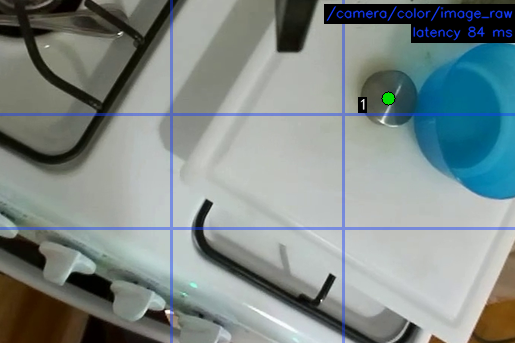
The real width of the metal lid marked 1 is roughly 4 cm.
